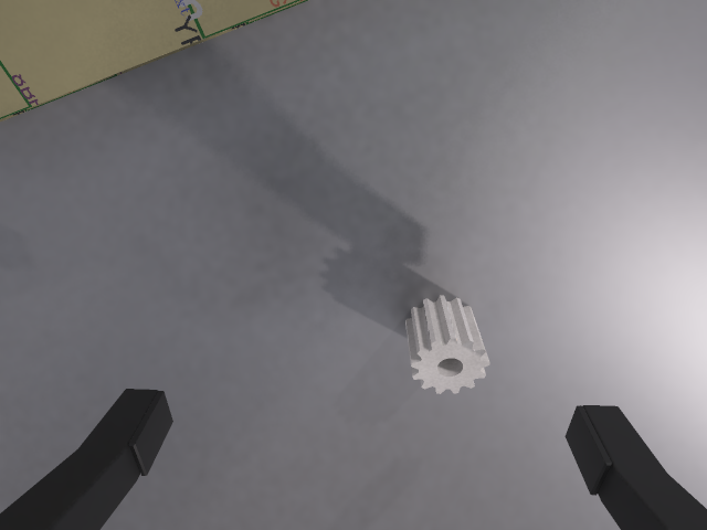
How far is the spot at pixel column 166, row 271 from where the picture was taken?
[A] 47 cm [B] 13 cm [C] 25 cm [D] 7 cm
[B] 13 cm
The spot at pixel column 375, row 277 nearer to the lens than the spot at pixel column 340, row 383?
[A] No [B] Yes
[B] Yes
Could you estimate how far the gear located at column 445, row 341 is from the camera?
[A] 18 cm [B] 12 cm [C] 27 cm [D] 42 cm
[B] 12 cm
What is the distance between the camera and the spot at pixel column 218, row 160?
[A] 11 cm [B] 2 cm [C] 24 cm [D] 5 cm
[A] 11 cm
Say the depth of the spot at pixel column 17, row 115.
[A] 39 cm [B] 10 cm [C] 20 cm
[B] 10 cm
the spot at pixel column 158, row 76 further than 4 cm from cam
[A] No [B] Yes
[B] Yes
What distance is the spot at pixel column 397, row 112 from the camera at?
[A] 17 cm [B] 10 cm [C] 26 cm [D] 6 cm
[B] 10 cm
